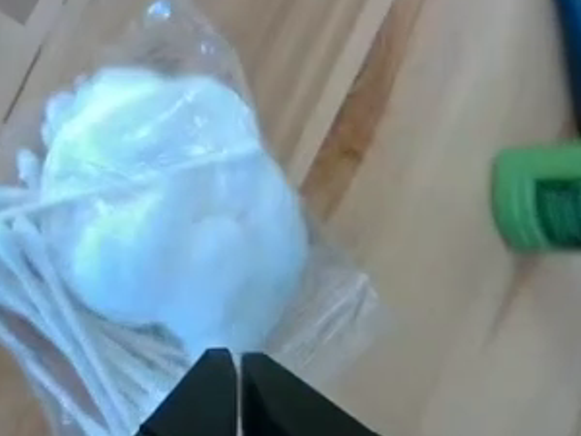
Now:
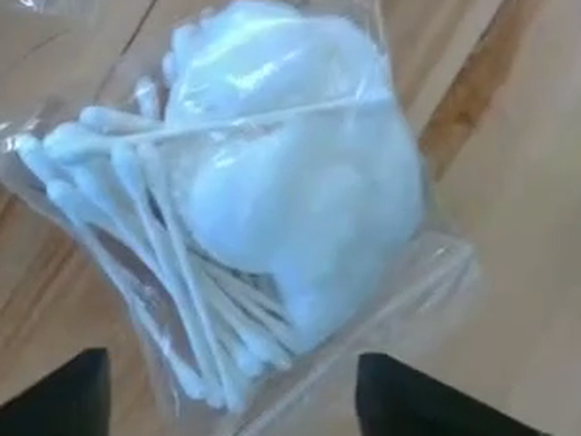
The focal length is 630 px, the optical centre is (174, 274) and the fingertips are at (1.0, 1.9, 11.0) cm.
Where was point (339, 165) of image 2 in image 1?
[216, 216]
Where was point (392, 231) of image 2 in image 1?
[278, 272]
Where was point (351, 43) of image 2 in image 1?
[215, 102]
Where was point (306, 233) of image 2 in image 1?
[193, 284]
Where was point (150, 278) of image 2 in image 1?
[44, 343]
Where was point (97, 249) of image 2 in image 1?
out of view
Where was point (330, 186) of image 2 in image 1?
[208, 238]
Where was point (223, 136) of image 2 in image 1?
[100, 201]
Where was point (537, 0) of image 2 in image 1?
[405, 43]
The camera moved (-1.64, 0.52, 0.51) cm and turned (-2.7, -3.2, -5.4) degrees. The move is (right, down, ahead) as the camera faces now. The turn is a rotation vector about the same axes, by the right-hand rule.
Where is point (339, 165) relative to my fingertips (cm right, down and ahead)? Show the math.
In image 1: (216, 216)
Lens distortion: small
Without the rotation = (216, 216) rotated by (2.7, 3.2, 5.4) degrees = (259, 191)
Parallax in x = 259 - 339 = -80 px
Pixels from centre = 259 - 174 = 85 px
Depth = (focal length * move right - pixels from centre * move ahead) / parallax = (630 * (-1.64) - 85 * 0.51) / (-80) = (-1033.2 - 43.35) / (-80) = -1076.55 / (-80) = 13.5 cm
Right of the camera = (x - centre x) * depth / focal length = (339 - 174) * 13.5 / 630 = 3.5 cm
Down from the camera = (y - centre y) * depth / focal length = (165 - 274) * 13.5 / 630 = -2.3 cm
From the fingertips = (right, down, depth) - fingertips = (3.5, -2.3, 13.5) - (1.0, 1.9, 11.0) = (2.5, -4.2, 2.5) cm
If I closed now, would that point be between the fingertips? no
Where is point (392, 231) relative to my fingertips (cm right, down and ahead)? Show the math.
In image 1: (278, 272)
Lens distortion: small
Without the rotation = (278, 272) rotated by (2.7, 3.2, 5.4) degrees = (316, 254)
Parallax in x = 316 - 392 = -76 px
Pixels from centre = 316 - 174 = 142 px
Depth = (focal length * move right - pixels from centre * move ahead) / parallax = (630 * (-1.64) - 142 * 0.51) / (-76) = (-1033.2 - 72.42) / (-76) = -1105.62 / (-76) = 14.5 cm
Right of the camera = (x - centre x) * depth / focal length = (392 - 174) * 14.5 / 630 = 5.0 cm
Down from the camera = (y - centre y) * depth / focal length = (231 - 274) * 14.5 / 630 = -1.0 cm
From the fingertips = (right, down, depth) - fingertips = (5.0, -1.0, 14.5) - (1.0, 1.9, 11.0) = (4.0, -2.9, 3.5) cm
If I closed now, would that point be between the fingertips? no
